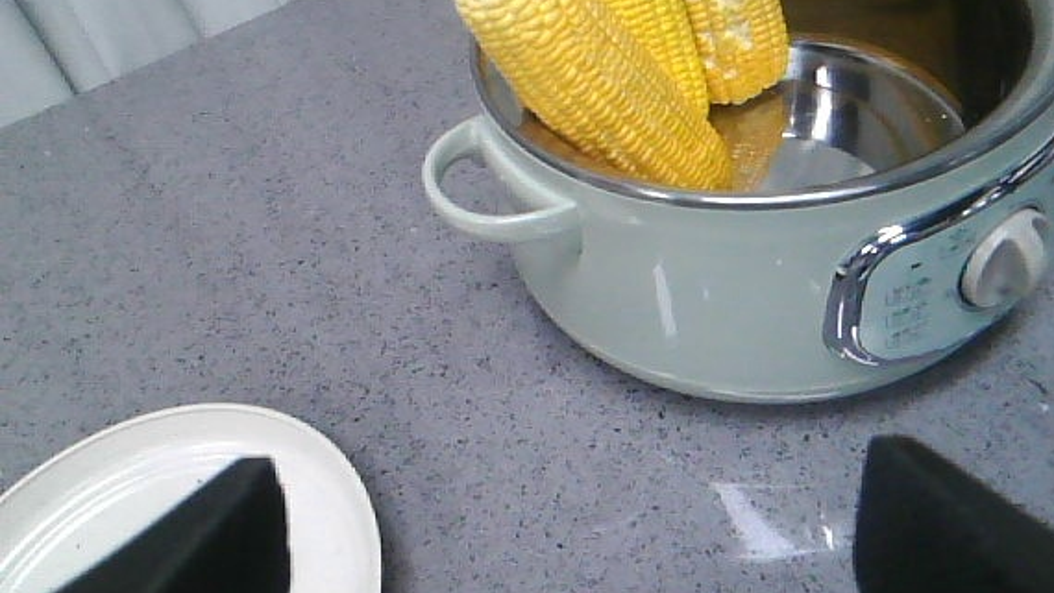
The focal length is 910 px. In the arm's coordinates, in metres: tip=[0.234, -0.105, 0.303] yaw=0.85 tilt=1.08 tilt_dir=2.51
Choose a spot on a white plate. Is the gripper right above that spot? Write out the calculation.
White plate: pixel (113, 483)
Spot straight below the gripper: below the image
Offset right in the image ≈ -0.234 m
Offset up in the image ≈ 0.139 m
Image right, in the arm's axes = (cos(yaw), sin(yaw)) = (cos(0.85), sin(0.85)) = (0.660, 0.751)
Image up, in the arm's axes = (-sin(yaw), cos(yaw)) = (-0.751, 0.660)
Move = offset right × image right + offset up × image up = -0.234 × (0.660, 0.751) + 0.139 × (-0.751, 0.660) = (-0.259, -0.084) m
New position = tip + move = (0.234, -0.105) + (-0.259, -0.084) = (-0.025, -0.189) m
Length of the move = √((-0.259)² + (-0.084)²) = 0.272 m
Lined up (within 0.02 m)? 0.272 ≥ 0.02, so no
